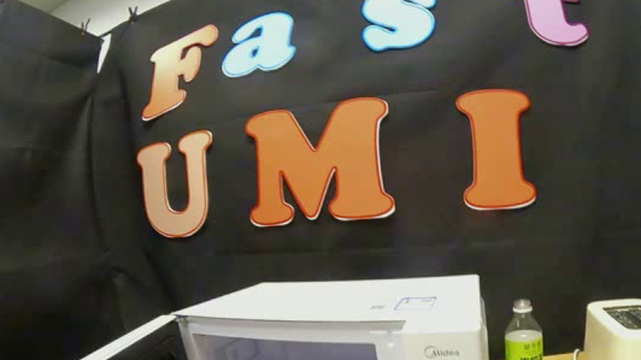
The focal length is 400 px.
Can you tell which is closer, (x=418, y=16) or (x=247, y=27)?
(x=418, y=16)

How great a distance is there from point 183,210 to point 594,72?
111.6 cm

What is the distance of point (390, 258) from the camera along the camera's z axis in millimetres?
810

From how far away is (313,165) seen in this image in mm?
901

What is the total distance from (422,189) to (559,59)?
49.0 cm

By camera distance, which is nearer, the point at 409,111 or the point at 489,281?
the point at 489,281

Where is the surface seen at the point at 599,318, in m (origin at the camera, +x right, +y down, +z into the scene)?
(0.411, 0.234, 0.429)

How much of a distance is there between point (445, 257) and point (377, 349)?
0.445 meters

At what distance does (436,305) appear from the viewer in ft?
1.396

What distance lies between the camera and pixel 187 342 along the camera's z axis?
0.490 metres

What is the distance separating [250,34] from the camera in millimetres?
1045

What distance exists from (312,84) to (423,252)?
0.530 metres

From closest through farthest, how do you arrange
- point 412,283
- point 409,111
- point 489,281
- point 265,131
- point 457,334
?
1. point 457,334
2. point 412,283
3. point 489,281
4. point 409,111
5. point 265,131

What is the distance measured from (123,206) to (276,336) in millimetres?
848

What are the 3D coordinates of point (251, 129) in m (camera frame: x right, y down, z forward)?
(-0.183, -0.148, 0.980)

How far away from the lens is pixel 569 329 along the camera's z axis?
643 millimetres

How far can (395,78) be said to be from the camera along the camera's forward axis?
867 mm

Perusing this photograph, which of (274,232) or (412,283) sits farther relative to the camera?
(274,232)

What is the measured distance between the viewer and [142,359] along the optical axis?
1.287 ft

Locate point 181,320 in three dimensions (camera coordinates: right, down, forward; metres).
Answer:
(-0.211, 0.208, 0.491)

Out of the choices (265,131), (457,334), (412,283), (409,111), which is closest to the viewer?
(457,334)

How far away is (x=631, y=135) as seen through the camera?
65.6 centimetres

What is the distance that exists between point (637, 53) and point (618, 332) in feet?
2.617
